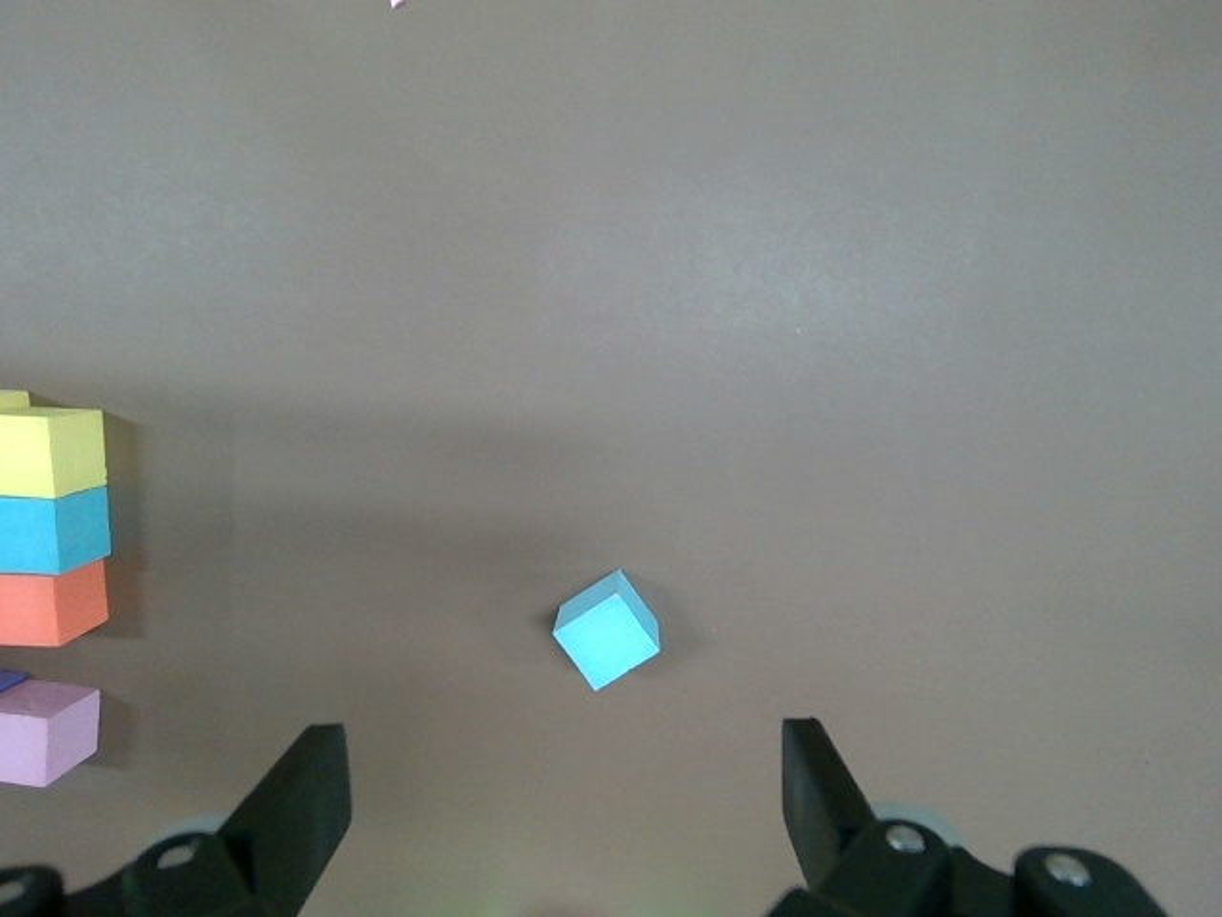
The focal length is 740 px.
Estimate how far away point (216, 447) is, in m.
0.614
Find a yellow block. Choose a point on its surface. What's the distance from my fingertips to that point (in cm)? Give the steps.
Where the fingertips would meet: at (567, 730), depth ≈ 16.4 cm
Yellow block: at (52, 447), depth ≈ 55.8 cm
Forward = object depth - fingertip depth = 55.8 - 16.4 = 39.4 cm
Right of the fingertips ≈ -41.9 cm
Down from the fingertips ≈ -7.0 cm
Straight-line distance = sqrt(forward^2 + right^2 + down^2) = sqrt(39.4^2 + (-41.9)^2 + (-7.0)^2) = 57.9 cm
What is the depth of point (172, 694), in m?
0.653
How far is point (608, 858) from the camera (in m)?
0.672
